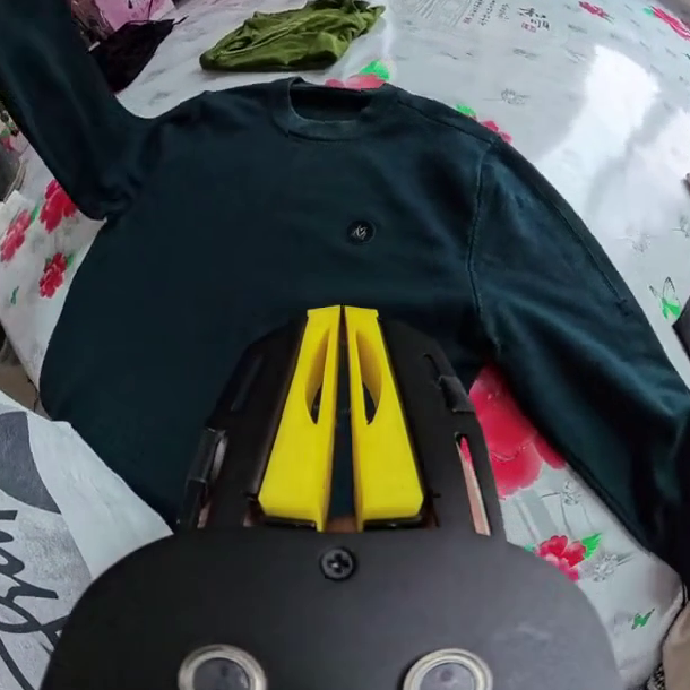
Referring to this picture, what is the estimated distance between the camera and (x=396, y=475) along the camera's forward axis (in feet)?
0.22

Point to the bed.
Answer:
[574, 48]

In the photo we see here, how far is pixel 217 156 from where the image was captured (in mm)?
340

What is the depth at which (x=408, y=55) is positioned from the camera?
34.0cm

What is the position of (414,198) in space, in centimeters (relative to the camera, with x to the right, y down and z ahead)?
(7.2, -14.6, 29.4)

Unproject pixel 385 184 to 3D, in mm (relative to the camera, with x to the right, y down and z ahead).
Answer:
(44, -165, 302)

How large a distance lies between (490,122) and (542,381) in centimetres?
30.5

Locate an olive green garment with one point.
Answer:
(292,31)

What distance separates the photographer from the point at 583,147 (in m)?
0.28

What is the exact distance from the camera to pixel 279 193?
31.8cm

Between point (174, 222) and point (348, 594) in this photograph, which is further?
point (174, 222)

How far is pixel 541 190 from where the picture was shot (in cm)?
27.7

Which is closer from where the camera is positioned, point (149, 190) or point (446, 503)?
point (446, 503)

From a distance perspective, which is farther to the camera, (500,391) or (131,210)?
(131,210)

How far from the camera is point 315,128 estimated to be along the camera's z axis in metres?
0.33

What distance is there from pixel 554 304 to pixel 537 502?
180 mm

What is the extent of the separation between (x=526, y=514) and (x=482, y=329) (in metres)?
0.17

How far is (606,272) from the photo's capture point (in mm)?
255

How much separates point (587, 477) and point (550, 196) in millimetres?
281

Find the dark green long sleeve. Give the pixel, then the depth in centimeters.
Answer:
[292, 262], 30.2 centimeters
